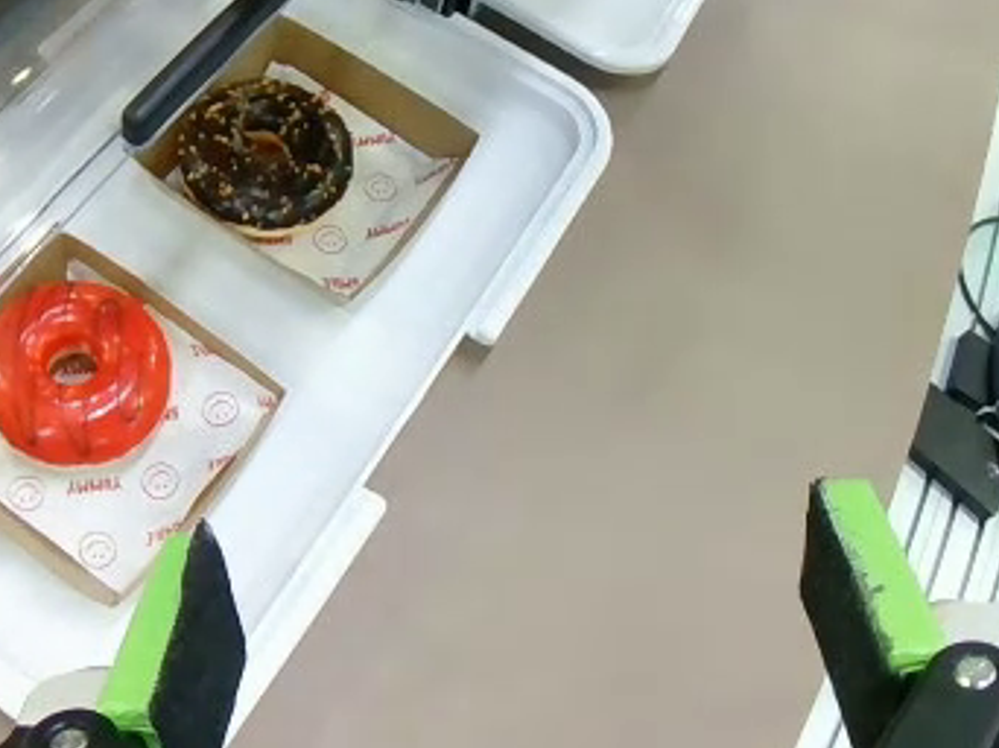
Prompt: In the picture, would the chocolate donut @ column 264, row 153 be moved right or left to get to the red glazed donut @ column 89, row 334?
Response: left

Prompt: Which way in the image, up or down, should the robot move the red glazed donut @ column 89, row 334 to put it at the chocolate donut @ column 264, row 153?
Response: up

Prompt: Is the chocolate donut @ column 264, row 153 too wide to fit between gripper fingers that open to 6.8 inches? (Y/N)
Response: N

